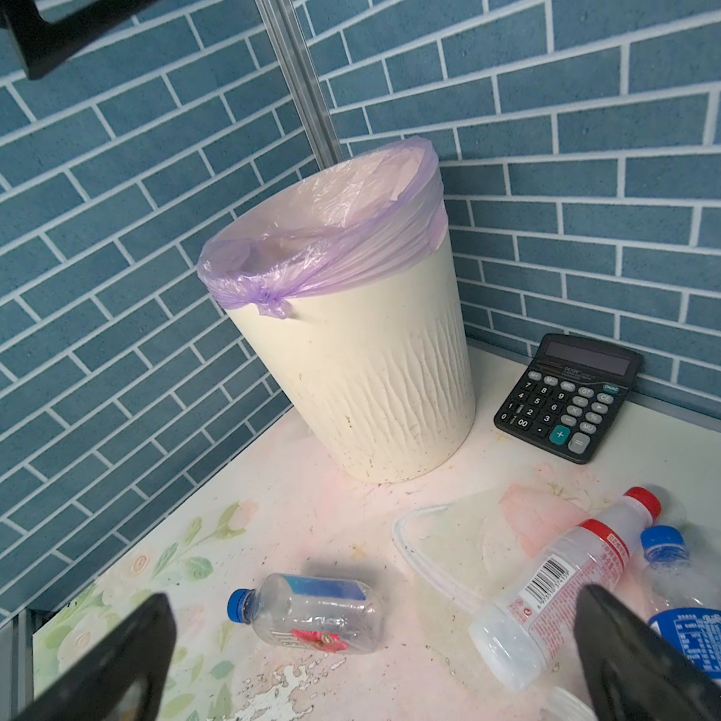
Say the red-capped bottle seen at (563, 578) is blown leftward. Does it drift toward the middle or the edge of the image? Return JSON.
Answer: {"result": "the middle"}
If someone said the camera shows the red-capped bottle seen at (563, 578) on the gripper's left, would you disagree or agree? Return JSON.
Answer: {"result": "disagree"}
